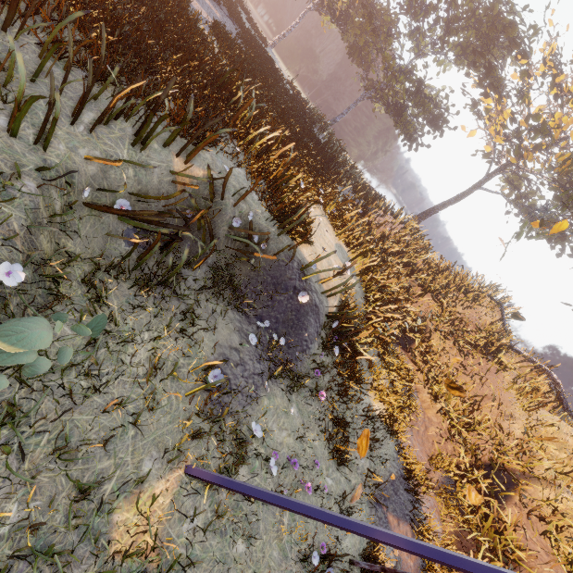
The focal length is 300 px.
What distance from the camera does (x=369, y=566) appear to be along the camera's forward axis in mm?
5069

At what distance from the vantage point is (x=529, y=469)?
1086cm

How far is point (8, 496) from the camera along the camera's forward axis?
2686 mm

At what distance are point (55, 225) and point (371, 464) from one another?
26.3ft

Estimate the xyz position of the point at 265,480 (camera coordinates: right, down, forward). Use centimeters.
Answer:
(-35, 317, 486)

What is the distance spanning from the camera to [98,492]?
10.4ft

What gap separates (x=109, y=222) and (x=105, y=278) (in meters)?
1.08

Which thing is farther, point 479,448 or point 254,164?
point 479,448

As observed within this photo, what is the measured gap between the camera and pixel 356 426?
731 cm

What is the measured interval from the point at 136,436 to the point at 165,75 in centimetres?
690

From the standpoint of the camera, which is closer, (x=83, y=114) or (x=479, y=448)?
(x=83, y=114)

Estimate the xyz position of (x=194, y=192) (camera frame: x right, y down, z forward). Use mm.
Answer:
(-1906, -1969, 6157)

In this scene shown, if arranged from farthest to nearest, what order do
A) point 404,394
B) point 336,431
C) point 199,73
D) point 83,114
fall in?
point 404,394
point 199,73
point 336,431
point 83,114

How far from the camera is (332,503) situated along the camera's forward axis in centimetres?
581

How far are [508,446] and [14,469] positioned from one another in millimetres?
14670

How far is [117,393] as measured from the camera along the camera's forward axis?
3.79 m

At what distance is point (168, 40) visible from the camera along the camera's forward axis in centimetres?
754

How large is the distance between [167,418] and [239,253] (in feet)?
13.1

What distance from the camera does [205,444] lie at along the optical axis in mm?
4381

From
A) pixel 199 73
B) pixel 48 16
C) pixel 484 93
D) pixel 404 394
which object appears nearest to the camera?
pixel 48 16

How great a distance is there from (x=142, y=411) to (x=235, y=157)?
635cm

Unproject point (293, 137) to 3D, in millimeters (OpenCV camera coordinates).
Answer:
(352, -7069, 13970)

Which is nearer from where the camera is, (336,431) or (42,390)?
(42,390)
